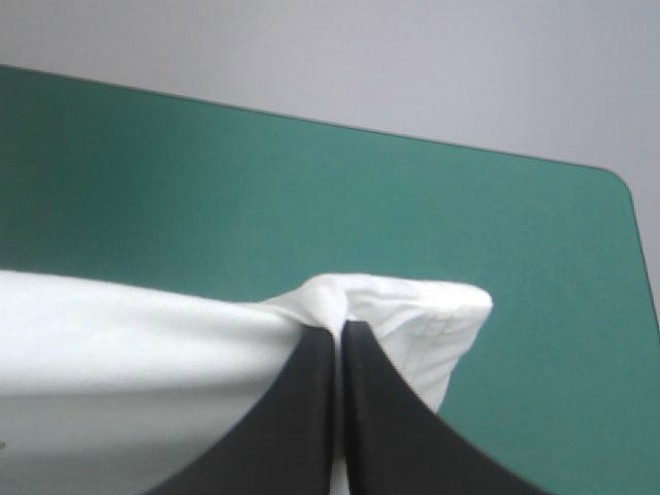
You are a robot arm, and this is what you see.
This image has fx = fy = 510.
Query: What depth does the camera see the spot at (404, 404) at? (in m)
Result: 0.082
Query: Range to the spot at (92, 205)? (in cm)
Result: 47.3
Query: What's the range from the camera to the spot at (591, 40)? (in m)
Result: 0.712
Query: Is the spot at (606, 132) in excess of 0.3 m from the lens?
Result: Yes.
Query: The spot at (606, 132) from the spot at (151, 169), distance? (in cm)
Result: 53.7
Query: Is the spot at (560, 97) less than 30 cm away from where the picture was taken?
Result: No.
